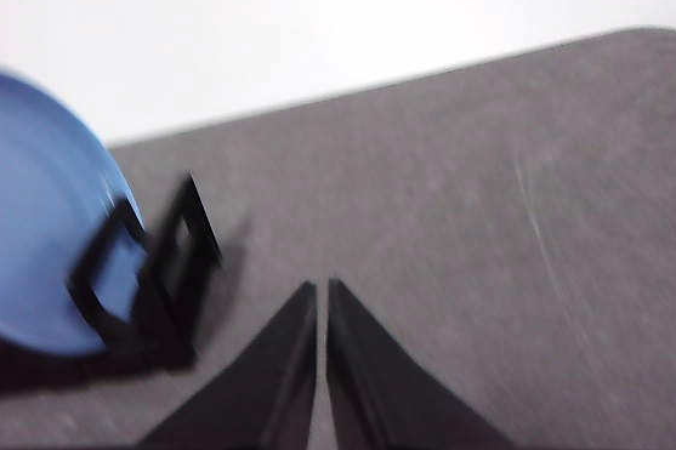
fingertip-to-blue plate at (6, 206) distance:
32cm
